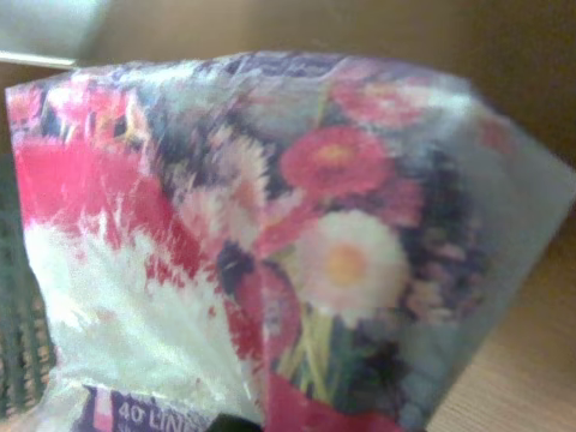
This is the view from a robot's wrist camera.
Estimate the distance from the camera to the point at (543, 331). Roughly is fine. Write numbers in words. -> one hundred eighteen millimetres
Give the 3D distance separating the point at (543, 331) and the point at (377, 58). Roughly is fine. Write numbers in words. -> one hundred twenty-six millimetres
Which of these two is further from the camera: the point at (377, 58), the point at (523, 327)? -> the point at (377, 58)
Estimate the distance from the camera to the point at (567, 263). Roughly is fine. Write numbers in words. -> one hundred eleven millimetres
